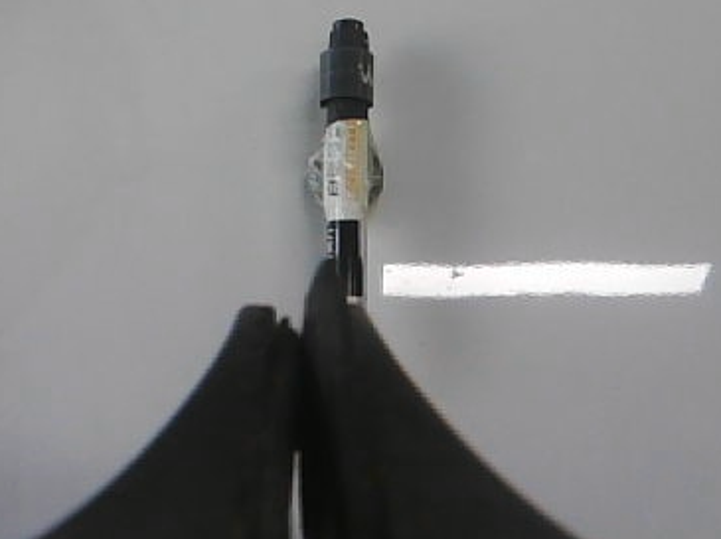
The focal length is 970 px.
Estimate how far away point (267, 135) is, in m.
0.390
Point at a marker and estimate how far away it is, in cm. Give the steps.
Position in the image: (350, 162)
Edge pixels: (320, 161), (378, 161)
Apparent span = 378 − 320 = 58 px
Physical span ≈ 2.2 cm
Depth = focal length × physical span / apparent span = 970 × 2.2 / 58 = 36.8 cm
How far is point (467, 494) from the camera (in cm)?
7.5
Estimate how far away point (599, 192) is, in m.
0.384
